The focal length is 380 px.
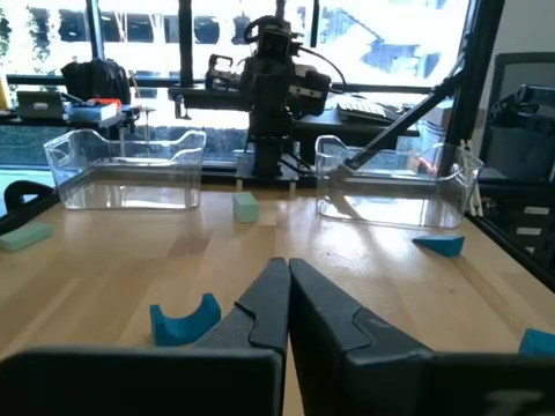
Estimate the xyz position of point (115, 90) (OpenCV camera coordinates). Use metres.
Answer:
(-0.910, -0.656, 2.036)

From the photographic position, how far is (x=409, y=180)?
2.025 feet

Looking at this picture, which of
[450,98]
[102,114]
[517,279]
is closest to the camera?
[517,279]

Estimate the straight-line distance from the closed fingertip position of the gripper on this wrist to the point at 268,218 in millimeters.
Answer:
510

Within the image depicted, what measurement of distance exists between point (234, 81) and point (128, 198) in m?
0.263

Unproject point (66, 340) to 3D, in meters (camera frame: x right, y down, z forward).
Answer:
(-0.194, 0.121, 0.327)

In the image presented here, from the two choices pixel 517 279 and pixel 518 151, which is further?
pixel 518 151

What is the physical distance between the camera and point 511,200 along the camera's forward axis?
831 mm

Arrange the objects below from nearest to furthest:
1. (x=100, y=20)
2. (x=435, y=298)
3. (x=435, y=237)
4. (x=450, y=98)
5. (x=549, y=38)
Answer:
(x=435, y=298)
(x=435, y=237)
(x=450, y=98)
(x=549, y=38)
(x=100, y=20)

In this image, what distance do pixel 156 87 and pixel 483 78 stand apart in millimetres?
2360

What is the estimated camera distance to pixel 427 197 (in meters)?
0.627

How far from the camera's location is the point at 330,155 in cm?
61.1

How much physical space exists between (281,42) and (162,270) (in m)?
0.373

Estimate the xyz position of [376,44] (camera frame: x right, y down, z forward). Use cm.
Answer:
(66.0, -110.2, 257.0)

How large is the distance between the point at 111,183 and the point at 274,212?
282 mm

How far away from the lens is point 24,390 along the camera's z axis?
34 millimetres

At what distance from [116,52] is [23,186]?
7.722ft

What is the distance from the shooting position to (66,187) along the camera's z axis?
60.1 cm

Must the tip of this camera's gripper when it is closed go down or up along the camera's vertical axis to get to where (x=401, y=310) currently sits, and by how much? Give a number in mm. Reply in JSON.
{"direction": "down", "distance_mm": 89}

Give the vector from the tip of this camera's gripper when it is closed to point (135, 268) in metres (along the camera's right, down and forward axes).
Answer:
(-0.178, 0.055, 0.340)

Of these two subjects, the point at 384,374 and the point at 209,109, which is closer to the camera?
the point at 384,374

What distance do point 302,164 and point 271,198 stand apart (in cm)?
15.4

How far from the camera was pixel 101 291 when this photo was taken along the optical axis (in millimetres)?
401

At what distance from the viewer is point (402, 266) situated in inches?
19.52

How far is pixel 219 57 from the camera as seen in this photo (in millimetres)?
581

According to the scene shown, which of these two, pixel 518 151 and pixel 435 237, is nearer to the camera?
pixel 435 237

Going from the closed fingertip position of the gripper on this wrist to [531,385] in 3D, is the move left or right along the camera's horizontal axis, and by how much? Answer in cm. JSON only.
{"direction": "right", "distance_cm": 2.1}
